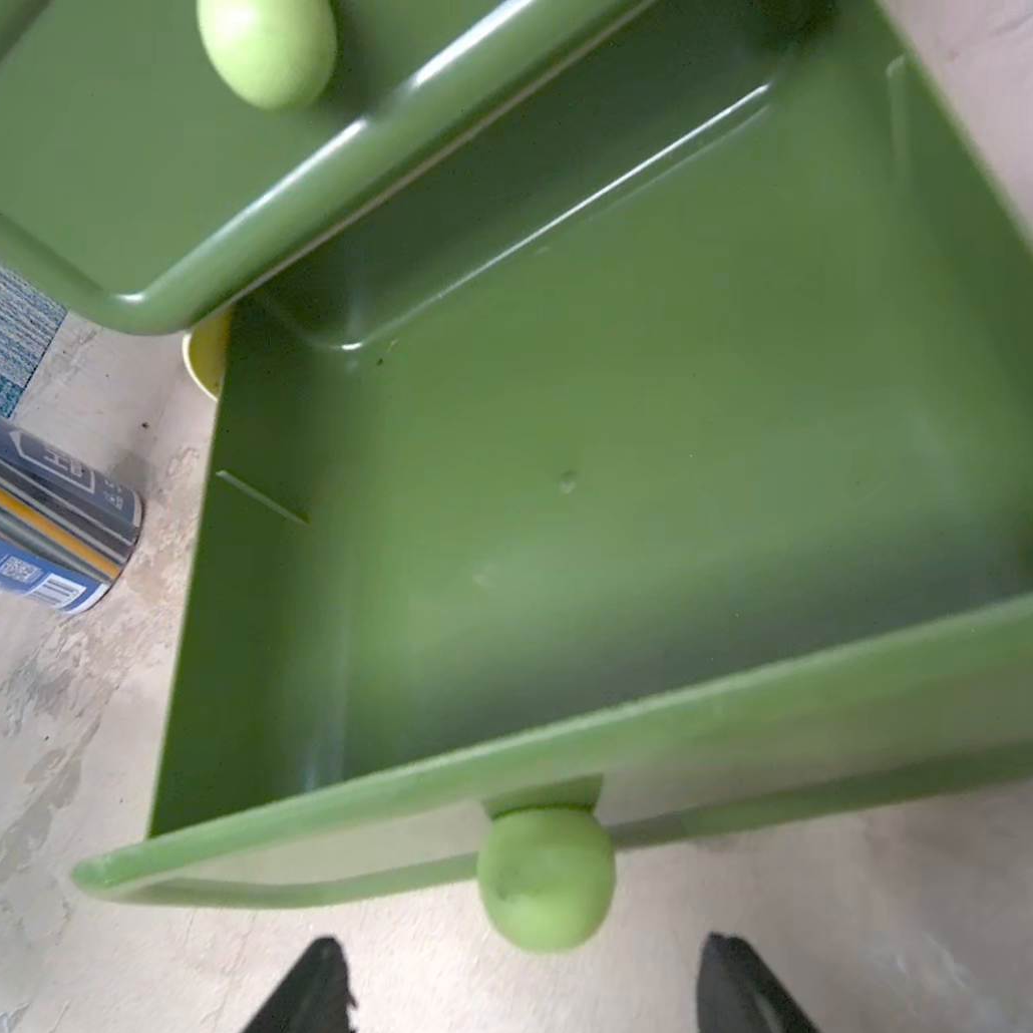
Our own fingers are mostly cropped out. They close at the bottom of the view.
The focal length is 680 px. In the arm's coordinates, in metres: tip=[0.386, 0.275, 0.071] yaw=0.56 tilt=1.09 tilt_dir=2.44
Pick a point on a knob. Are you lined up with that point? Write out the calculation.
Knob: at (544, 881)
Going straight down, the gripper lands at: (669, 1000)
Gap right in the picture ~ -0.003 m
Gap up in the picture ~ 0.015 m
Picture right, in the arm's axes = (cos(yaw), sin(yaw)) = (cos(0.56), sin(0.56)) = (0.847, 0.531)
Picture up, in the arm's axes = (-sin(yaw), cos(yaw)) = (-0.531, 0.847)
Move = gap right * picture right + gap up * picture up = -0.003 * (0.847, 0.531) + 0.015 * (-0.531, 0.847) = (-0.011, 0.011) m
New position = tip + move = (0.386, 0.275) + (-0.011, 0.011) = (0.375, 0.286) m
Distance to move = sqrt((-0.011)**2 + 0.011**2) = 0.016 m
Lined up (within 0.02 m)? 0.016 < 0.02, so yes
